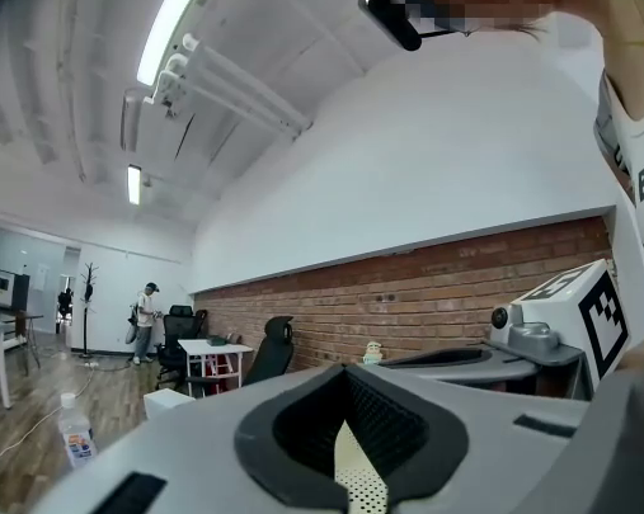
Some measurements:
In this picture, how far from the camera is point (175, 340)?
Roughly 2.263 metres from the viewpoint.

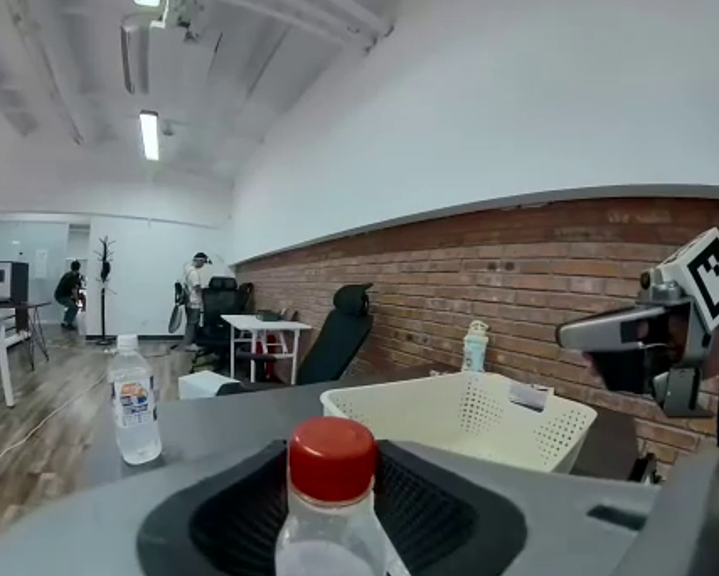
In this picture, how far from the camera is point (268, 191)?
Roughly 2.808 metres from the viewpoint.

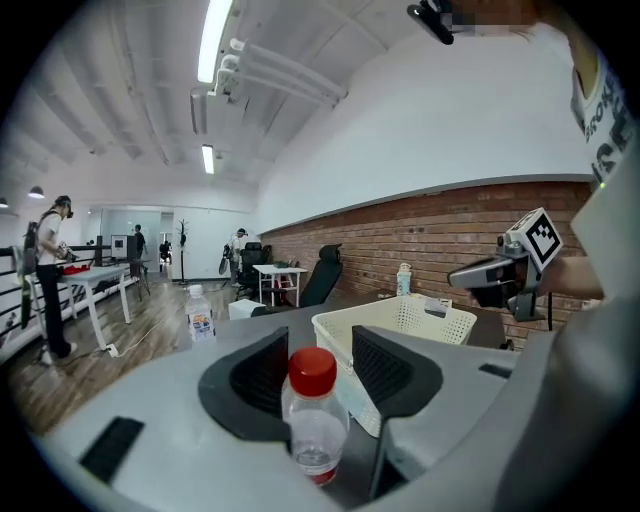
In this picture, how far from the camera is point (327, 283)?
Roughly 1.207 metres from the viewpoint.

